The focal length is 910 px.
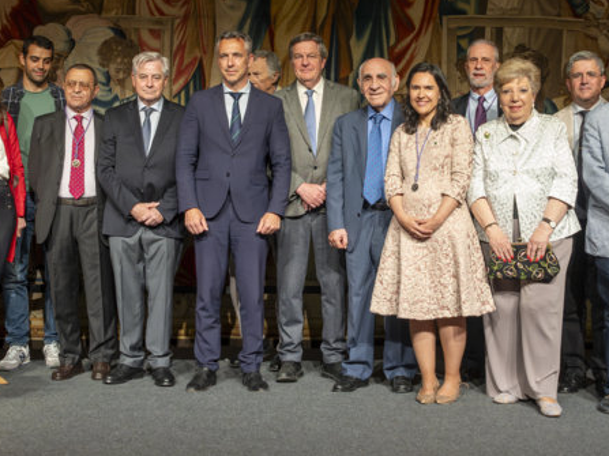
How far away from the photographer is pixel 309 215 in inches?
189

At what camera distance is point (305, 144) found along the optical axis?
4808 mm

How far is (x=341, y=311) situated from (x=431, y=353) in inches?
26.2

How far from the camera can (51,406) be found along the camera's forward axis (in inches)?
167

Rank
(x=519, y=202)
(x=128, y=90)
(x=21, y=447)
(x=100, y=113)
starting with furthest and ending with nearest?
1. (x=128, y=90)
2. (x=100, y=113)
3. (x=519, y=202)
4. (x=21, y=447)

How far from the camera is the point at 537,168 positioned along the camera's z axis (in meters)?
4.22

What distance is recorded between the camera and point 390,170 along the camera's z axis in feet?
14.3

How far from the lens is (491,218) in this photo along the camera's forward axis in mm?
4214

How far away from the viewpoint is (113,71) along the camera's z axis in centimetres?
626

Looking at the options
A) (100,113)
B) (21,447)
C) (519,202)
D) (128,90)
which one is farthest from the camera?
(128,90)

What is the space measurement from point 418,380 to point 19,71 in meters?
3.55

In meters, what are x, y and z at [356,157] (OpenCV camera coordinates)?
(0.26, -0.36, 4.63)

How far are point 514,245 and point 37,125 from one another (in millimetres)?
2673

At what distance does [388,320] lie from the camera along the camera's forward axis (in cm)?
458

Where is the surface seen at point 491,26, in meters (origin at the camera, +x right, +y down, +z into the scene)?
(1.30, -1.40, 6.27)

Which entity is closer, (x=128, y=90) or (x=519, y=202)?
(x=519, y=202)

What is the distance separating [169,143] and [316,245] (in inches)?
36.9

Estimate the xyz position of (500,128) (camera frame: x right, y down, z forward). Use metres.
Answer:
(0.93, -0.48, 4.31)

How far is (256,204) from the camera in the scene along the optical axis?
4.66 meters

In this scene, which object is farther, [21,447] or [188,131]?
[188,131]

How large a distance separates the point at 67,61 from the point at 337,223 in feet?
8.69

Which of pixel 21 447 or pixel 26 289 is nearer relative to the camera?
pixel 21 447

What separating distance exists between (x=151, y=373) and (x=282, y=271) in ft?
2.80
